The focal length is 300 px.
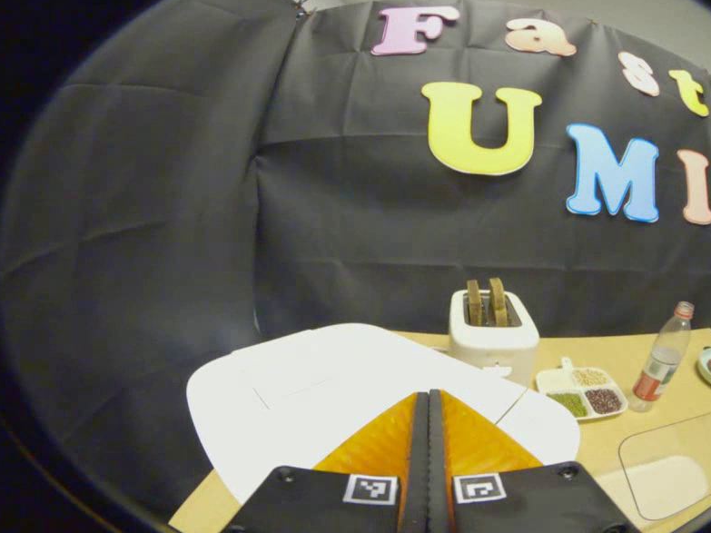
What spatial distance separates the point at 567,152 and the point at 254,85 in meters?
1.016

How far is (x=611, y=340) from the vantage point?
1.682 ft

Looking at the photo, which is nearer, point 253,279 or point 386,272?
point 386,272

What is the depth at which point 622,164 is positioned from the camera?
529 mm

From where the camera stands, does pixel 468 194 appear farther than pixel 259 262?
No

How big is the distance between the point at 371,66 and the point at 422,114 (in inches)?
11.45

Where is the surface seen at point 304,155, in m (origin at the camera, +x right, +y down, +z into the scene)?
(-0.171, -0.376, 0.823)

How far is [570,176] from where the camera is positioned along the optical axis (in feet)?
1.968

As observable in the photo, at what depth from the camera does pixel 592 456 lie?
21.7 centimetres

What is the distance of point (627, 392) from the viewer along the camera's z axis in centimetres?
30.9

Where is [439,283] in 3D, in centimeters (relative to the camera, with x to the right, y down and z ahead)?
(22.8, 5.5, 77.0)

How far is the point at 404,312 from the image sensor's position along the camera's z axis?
0.816 metres

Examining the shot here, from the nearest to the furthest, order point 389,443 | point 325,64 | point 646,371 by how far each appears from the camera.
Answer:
point 389,443 < point 646,371 < point 325,64

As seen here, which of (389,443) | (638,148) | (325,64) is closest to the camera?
(389,443)

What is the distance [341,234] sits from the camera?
0.815 metres

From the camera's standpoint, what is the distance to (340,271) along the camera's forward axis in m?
0.837

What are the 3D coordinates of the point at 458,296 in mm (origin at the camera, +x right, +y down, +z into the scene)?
(192, 65, 518)

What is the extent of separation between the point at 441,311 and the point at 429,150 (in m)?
0.514

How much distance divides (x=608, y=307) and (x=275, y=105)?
4.374ft

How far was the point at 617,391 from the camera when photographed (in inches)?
12.68

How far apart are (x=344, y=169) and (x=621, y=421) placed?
3.051 feet

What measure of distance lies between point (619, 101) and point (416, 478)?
1.097 metres

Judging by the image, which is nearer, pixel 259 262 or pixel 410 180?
pixel 410 180
